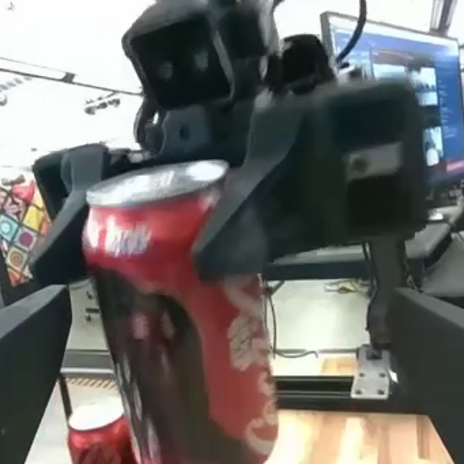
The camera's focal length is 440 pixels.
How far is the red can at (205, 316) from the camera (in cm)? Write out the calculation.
Real span ≈ 5.8 cm
Endpoints: (108, 341), (261, 303)
Span in the image = √((261 − 108)² + (341 − 303)²) = 158 px
Distance = focal length × real span ÷ span in the image = 440 × 5.8 ÷ 158 = 16.2 cm
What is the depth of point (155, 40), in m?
0.19
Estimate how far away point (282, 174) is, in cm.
15.8
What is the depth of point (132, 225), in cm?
14.1
